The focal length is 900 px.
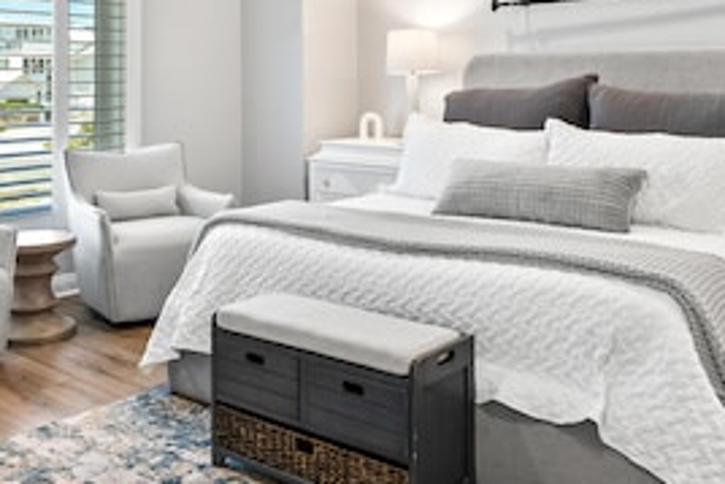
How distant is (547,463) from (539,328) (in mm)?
351

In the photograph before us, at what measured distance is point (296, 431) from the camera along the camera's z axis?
2624 millimetres

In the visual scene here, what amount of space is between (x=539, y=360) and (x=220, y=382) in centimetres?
99

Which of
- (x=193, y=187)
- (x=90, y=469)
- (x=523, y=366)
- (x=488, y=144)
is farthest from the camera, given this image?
(x=193, y=187)

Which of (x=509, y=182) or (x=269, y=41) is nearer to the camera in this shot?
(x=509, y=182)

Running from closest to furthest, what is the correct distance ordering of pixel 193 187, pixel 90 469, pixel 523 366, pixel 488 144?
pixel 523 366 → pixel 90 469 → pixel 488 144 → pixel 193 187

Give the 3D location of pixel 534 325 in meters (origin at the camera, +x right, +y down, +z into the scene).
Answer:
(0.46, 0.21, 2.39)

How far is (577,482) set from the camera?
2.38 metres

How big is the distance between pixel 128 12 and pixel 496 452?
3.46 m

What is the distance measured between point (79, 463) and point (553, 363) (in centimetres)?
151

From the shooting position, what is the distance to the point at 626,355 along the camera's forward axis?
7.35ft

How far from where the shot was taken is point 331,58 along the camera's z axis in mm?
5386

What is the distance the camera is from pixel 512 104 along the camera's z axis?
13.5 feet

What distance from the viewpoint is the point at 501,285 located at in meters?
2.47

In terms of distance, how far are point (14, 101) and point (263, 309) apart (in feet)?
8.43

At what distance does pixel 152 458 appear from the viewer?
9.73ft

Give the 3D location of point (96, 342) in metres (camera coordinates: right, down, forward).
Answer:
(-1.18, 0.43, 4.25)

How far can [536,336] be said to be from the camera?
2392 millimetres

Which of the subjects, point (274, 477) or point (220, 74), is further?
point (220, 74)

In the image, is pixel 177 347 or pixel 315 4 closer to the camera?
pixel 177 347

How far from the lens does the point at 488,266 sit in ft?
8.37

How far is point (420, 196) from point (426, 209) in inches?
14.8

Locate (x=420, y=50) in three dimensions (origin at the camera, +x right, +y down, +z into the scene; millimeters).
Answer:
(324, -1062, 4865)
